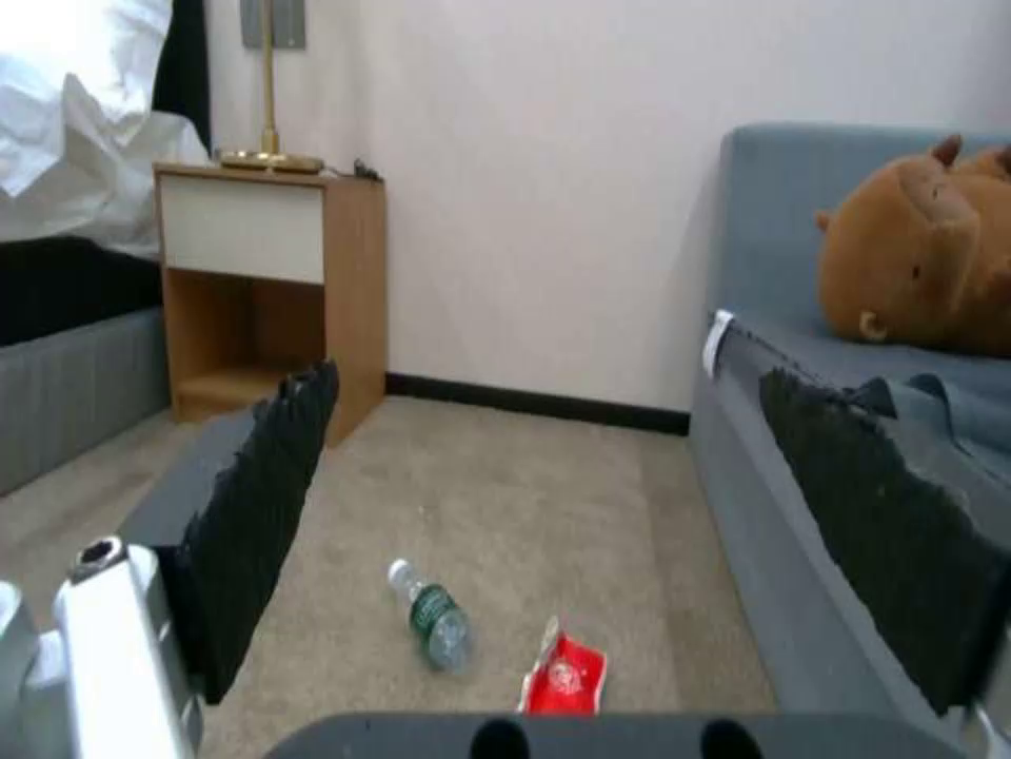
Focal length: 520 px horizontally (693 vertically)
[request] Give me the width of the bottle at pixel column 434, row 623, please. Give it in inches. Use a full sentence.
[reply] The true width of the bottle at pixel column 434, row 623 is 2.6 inches.
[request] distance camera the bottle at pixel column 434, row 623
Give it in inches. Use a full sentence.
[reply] The camera sees the bottle at pixel column 434, row 623 at a depth of 25.3 inches.
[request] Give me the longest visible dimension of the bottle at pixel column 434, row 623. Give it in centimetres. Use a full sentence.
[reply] The true length of the bottle at pixel column 434, row 623, not its pixel size, is 15.3 centimetres.
